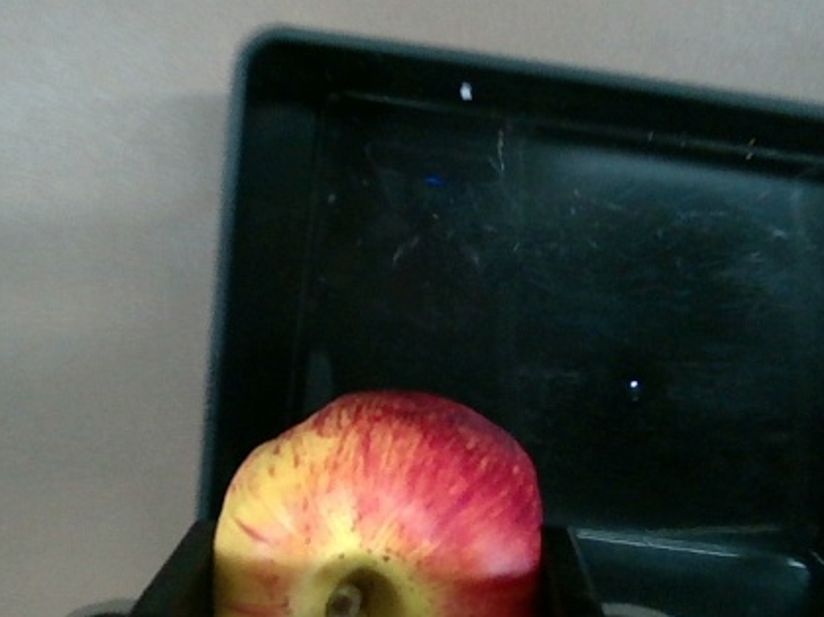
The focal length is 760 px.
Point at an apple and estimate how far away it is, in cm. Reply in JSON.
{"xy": [376, 535], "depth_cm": 13.4}
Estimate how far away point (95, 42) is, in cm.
31.7
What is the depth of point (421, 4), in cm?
31.0
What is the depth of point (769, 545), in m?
0.346
